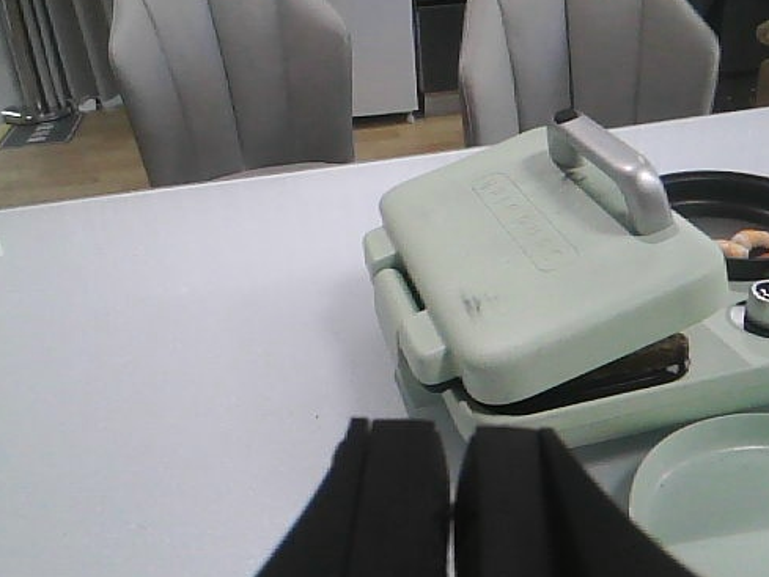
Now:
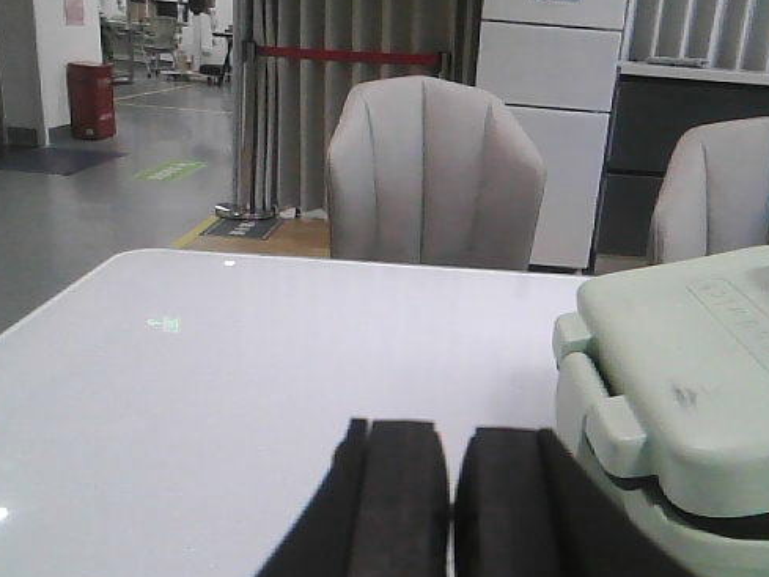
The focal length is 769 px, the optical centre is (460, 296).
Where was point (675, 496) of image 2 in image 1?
[475, 393]
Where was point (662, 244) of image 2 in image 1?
[472, 97]
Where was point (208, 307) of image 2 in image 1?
[20, 275]
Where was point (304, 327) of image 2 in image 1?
[127, 277]
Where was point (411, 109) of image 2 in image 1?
out of view
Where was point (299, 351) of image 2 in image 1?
[128, 305]
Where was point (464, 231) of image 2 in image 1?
[280, 109]
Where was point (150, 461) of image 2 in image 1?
[5, 458]
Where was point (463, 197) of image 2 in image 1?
[269, 73]
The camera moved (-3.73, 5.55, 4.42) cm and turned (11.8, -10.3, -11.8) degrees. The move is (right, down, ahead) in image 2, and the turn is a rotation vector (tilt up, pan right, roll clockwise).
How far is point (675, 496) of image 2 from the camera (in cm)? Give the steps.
Same point in image 1: (475, 393)
Lens distortion: small
Without the rotation = (475, 393) rotated by (-11.8, 10.3, 11.8) degrees = (580, 579)
Shift in x = 580 - 675 = -95 px
Pixels from centre = 580 - 460 = 120 px
Depth = (focal length * move right - pixels from centre * move ahead) / shift = (769 * (-3.73) - 120 * 4.42) / (-95) = (-2868.37 - 530.4) / (-95) = -3398.77 / (-95) = 35.8 cm
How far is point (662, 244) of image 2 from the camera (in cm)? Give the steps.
Same point in image 1: (472, 97)
Lens distortion: small
Without the rotation = (472, 97) rotated by (-11.8, 10.3, 11.8) degrees = (634, 277)
Shift in y = 277 - 244 = 33 px
Pixels from centre = 277 - 296 = -19 px
Depth = (focal length * move down - pixels from centre * move ahead) / shift = (769 * 5.55 - (-19) * 4.42) / 33 = (4267.95 - (-83.98)) / 33 = 4351.93 / 33 = 131.9 cm
